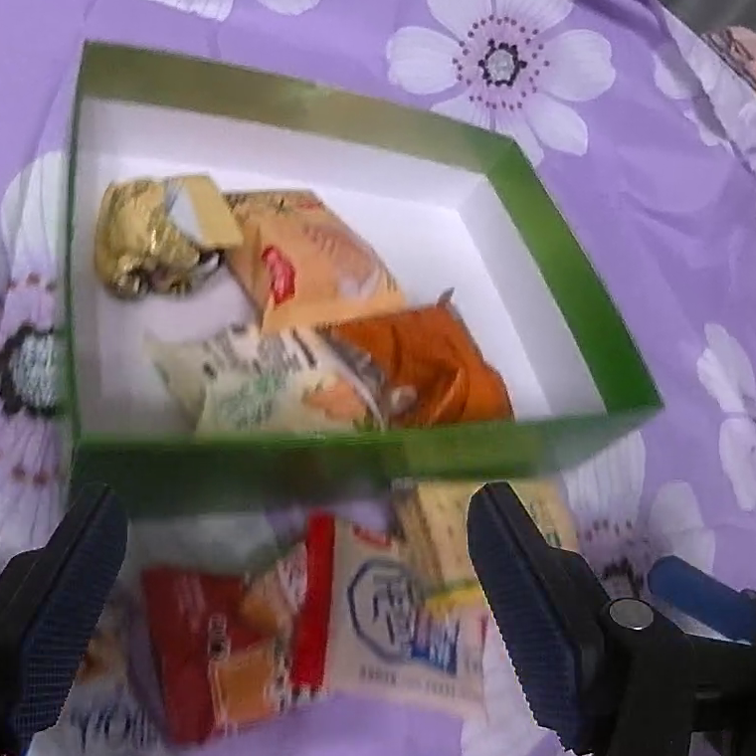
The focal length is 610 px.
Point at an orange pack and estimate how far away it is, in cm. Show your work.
Position in the image: (428, 362)
Edge pixels: (384, 394), (474, 338)
Size in the image = sqrt((474 - 384)^2 + (394 - 338)^2) = 106 px
Physical size ≈ 4.5 cm
Depth = focal length * physical size / size in the image = 610 * 4.5 / 106 = 25.9 cm
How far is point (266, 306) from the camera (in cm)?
25.1
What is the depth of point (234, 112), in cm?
30.5
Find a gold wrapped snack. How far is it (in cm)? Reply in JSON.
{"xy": [149, 238], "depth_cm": 23.0}
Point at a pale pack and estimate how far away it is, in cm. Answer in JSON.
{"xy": [249, 377], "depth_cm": 23.2}
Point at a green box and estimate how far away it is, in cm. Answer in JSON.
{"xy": [567, 258], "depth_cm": 32.7}
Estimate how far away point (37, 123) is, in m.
0.30
